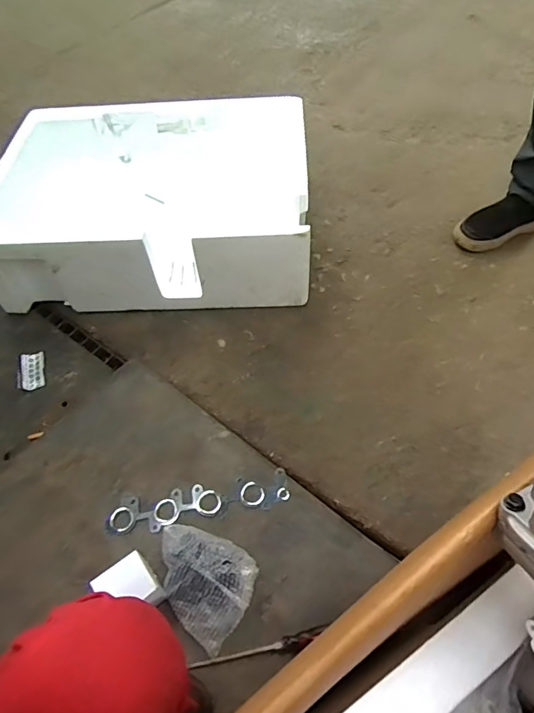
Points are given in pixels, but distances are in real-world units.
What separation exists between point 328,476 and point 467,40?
1848 millimetres

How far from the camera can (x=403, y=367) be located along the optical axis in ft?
3.195

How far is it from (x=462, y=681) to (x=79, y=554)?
0.599 meters

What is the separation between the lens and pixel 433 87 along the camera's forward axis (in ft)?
5.427

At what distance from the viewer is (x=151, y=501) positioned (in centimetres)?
82.2

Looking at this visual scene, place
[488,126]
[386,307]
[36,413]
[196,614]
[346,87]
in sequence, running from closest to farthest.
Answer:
[196,614] → [36,413] → [386,307] → [488,126] → [346,87]

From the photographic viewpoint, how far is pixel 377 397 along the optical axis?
3.067ft

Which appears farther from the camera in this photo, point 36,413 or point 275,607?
point 36,413

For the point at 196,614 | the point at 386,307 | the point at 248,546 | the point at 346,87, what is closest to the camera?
the point at 196,614

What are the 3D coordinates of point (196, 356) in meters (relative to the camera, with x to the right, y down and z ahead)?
(-0.156, -0.001, 1.027)

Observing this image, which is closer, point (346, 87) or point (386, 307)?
point (386, 307)

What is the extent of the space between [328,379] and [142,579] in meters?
0.501

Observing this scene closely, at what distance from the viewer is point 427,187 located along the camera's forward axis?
1.337 meters

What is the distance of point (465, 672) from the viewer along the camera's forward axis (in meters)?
0.463

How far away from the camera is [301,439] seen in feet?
2.915

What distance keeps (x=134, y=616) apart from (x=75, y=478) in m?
0.556

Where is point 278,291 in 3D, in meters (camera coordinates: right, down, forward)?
(0.027, -0.144, 1.044)

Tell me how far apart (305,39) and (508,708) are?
219.7 centimetres

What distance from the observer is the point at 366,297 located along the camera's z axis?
3.580 ft

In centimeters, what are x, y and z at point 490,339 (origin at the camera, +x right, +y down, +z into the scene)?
(47.6, -3.6, 99.8)

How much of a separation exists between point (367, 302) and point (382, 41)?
138.1 cm

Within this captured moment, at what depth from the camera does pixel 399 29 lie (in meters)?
1.885

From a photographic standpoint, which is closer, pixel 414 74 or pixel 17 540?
pixel 17 540
